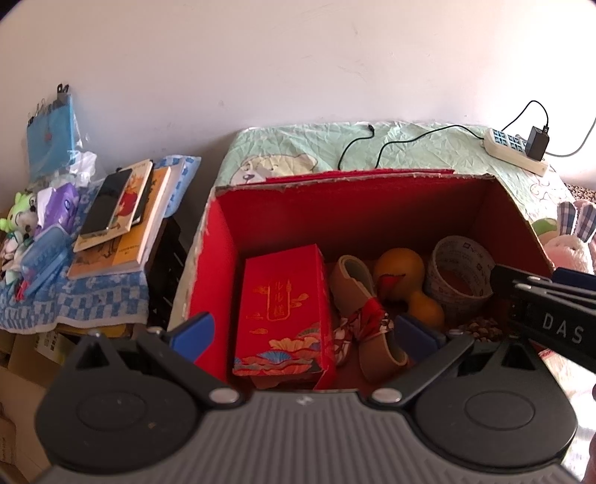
the phone camera range - 39.1 cm
orange gourd position in the image - column 402, row 271
